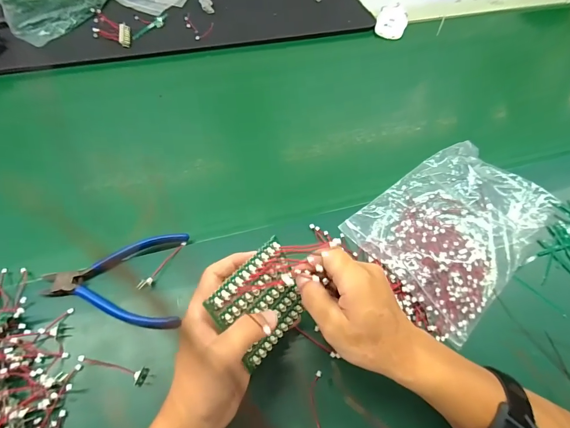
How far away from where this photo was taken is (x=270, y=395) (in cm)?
32.5

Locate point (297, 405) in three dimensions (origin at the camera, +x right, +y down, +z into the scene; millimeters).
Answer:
(12, 179, 320)

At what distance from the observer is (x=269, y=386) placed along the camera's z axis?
327 mm

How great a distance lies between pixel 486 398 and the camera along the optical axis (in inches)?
9.63

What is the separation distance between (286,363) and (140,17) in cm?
68.7

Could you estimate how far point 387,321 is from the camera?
0.847ft

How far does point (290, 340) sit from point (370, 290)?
126 mm

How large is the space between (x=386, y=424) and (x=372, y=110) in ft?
1.940

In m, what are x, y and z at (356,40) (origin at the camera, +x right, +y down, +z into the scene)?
(0.141, -0.339, 0.660)

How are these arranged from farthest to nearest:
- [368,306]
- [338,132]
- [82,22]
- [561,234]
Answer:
1. [338,132]
2. [82,22]
3. [561,234]
4. [368,306]

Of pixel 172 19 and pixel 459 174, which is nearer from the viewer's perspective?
pixel 459 174

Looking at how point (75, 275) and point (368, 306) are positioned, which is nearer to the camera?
point (368, 306)

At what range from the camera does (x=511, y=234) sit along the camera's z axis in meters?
0.391

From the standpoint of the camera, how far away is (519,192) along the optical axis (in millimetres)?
419

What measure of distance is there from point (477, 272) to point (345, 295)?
18.7cm

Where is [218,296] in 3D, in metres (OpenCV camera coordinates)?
(-0.049, 0.063, 0.265)

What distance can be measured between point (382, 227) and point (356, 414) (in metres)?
0.200

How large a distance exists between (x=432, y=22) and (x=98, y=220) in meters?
1.190

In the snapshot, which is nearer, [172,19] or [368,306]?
[368,306]

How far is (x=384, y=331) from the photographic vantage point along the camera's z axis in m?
0.257

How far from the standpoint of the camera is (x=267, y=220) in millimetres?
1015

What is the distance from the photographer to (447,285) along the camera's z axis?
0.351 meters

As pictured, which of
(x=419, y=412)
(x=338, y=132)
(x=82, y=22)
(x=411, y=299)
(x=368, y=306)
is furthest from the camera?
(x=338, y=132)
